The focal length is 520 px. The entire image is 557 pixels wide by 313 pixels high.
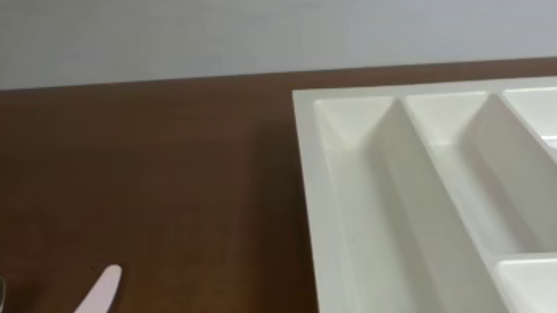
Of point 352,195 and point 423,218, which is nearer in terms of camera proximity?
point 423,218

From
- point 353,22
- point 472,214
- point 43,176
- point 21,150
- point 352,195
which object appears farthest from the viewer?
point 353,22

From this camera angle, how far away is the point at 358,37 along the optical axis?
2.003 feet

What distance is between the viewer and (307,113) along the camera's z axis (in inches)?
16.98

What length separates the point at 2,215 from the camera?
405mm

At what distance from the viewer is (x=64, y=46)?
59.4 cm

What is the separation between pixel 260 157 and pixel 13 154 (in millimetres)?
240

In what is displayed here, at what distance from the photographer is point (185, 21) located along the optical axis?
589mm

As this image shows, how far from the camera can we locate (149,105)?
1.857 feet

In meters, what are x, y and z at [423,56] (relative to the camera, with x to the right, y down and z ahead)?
(0.175, -0.121, 0.629)

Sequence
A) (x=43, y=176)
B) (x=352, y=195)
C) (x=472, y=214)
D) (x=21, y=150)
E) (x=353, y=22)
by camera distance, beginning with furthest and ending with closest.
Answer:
(x=353, y=22), (x=21, y=150), (x=43, y=176), (x=352, y=195), (x=472, y=214)

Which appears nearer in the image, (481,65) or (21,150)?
(21,150)

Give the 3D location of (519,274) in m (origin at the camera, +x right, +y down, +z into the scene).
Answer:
(0.130, 0.064, 0.279)

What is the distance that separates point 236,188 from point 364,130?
125 millimetres

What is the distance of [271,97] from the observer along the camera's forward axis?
0.570 metres

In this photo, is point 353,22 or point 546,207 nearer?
point 546,207

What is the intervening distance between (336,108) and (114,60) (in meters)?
0.301

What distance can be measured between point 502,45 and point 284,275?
446 mm

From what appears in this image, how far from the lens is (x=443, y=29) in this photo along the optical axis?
61.3 cm

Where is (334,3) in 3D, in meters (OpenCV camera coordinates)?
(0.063, -0.173, 0.588)

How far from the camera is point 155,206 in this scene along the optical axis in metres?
0.408

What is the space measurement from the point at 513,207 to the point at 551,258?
112 millimetres

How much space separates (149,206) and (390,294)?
19.9 centimetres
